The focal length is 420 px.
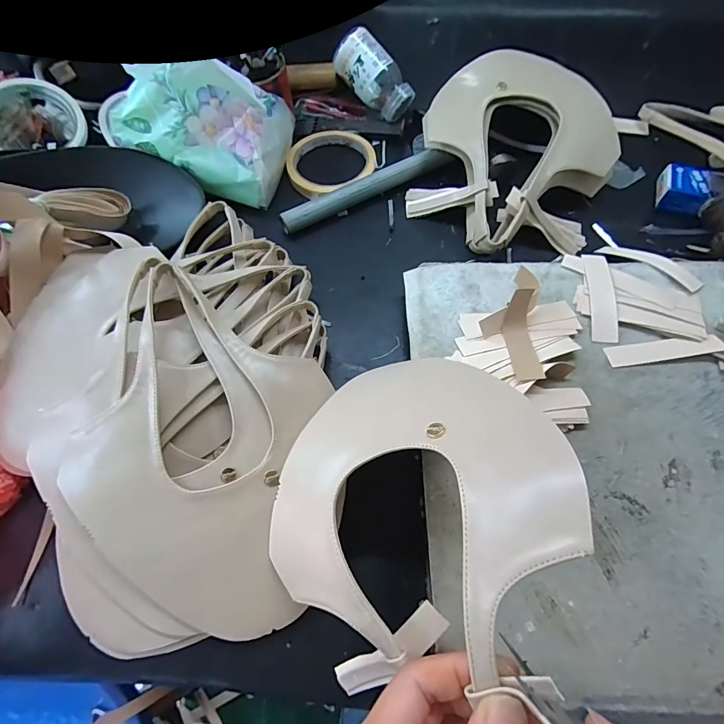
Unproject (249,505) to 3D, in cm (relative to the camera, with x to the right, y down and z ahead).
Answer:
(-7.1, 9.0, 26.5)

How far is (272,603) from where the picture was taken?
0.837ft

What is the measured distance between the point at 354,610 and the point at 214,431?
5.80 inches

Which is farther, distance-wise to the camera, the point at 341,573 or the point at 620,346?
the point at 620,346

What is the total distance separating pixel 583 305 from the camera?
0.33 meters

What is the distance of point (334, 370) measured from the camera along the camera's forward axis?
34.3 cm

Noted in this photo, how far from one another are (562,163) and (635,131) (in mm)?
164

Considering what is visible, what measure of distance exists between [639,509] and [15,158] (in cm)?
57.5

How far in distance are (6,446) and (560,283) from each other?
1.414ft

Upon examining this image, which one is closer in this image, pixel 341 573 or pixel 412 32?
pixel 341 573

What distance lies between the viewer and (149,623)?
252mm

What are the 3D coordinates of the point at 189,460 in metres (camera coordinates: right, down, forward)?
(-0.113, 0.064, 0.277)

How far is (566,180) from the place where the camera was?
0.40 m

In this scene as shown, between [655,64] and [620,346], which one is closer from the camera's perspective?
[620,346]

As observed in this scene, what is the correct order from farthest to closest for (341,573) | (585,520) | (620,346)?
(620,346) → (341,573) → (585,520)

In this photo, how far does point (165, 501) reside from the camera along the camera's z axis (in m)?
0.26

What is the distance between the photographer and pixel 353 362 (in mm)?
348

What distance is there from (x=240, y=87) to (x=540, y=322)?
0.32 m

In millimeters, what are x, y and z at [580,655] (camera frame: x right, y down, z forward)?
(120, 162, 232)

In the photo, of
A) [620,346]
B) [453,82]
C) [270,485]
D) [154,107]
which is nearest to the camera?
[270,485]

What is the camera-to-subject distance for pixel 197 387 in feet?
0.94

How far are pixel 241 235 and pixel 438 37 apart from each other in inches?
12.70

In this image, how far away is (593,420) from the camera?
292 millimetres
